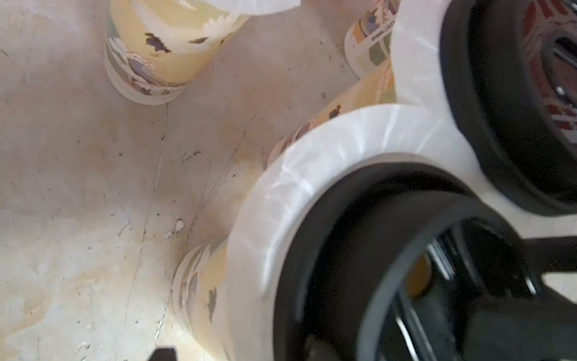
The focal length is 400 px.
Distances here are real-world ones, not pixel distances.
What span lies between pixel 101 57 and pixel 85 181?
0.08 m

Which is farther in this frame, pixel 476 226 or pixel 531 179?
pixel 531 179

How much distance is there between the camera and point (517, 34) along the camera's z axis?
13.5 centimetres

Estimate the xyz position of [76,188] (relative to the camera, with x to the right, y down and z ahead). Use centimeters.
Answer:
(-13.0, 0.4, 23.3)

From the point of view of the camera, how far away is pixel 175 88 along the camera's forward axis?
24.0 cm

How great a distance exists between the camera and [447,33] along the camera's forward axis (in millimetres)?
145

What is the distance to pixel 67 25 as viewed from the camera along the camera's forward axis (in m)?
0.24

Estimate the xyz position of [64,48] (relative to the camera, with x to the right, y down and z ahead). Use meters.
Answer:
(-0.146, -0.080, 0.240)

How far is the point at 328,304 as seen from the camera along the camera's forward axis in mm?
101

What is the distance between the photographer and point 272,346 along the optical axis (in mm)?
101

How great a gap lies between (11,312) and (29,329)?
0.52 inches

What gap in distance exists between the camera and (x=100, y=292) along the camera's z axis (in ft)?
0.76

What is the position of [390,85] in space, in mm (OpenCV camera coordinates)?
(35, -32, 144)

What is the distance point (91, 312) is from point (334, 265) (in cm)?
18.5

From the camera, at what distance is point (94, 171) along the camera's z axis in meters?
0.24

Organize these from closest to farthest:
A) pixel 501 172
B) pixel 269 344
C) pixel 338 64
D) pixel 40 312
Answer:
pixel 269 344 < pixel 501 172 < pixel 40 312 < pixel 338 64

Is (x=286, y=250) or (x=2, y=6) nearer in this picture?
(x=286, y=250)

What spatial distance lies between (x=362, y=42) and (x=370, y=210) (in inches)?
10.10

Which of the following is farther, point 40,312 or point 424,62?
point 40,312

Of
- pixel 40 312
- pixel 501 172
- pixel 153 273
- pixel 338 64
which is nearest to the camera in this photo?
pixel 501 172

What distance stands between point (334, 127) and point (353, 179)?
1.4cm

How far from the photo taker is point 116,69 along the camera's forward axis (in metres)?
0.23

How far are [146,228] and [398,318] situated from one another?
7.48 inches
